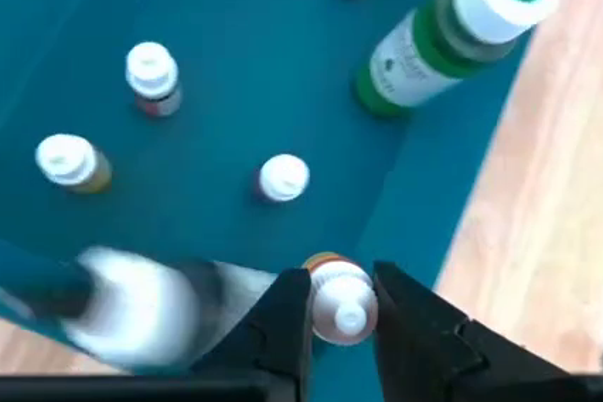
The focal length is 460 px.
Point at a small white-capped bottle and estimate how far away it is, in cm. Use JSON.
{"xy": [344, 300], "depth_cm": 9.1}
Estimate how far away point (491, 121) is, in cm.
17.0
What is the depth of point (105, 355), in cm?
12.4
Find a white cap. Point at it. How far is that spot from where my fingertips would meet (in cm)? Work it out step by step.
Where the fingertips would meet: pixel (340, 280), depth ~ 10.9 cm
White cap: pixel (153, 74), depth ~ 16.3 cm
Ahead = object depth - fingertip depth = 16.3 - 10.9 = 5.4 cm
Right of the fingertips ~ -6.1 cm
Down from the fingertips ~ -6.4 cm
Straight-line distance = sqrt(ahead**2 + right**2 + down**2) = sqrt(5.4**2 + (-6.1)**2 + (-6.4)**2) = 10.4 cm
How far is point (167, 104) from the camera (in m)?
0.190
